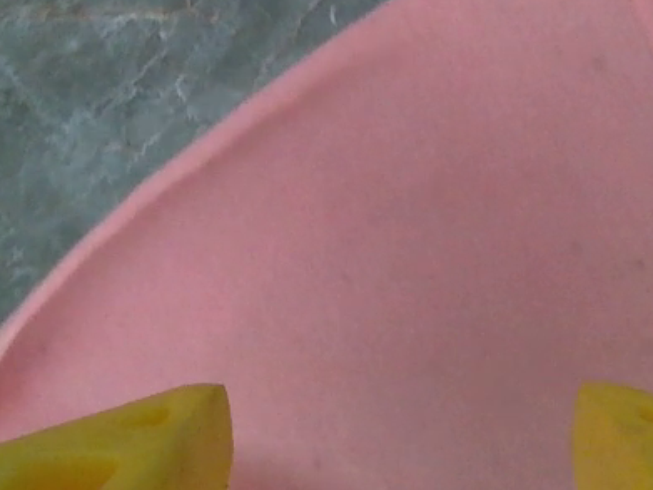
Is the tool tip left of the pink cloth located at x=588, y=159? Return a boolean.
True

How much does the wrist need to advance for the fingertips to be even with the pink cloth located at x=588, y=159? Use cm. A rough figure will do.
Something like 3 cm.

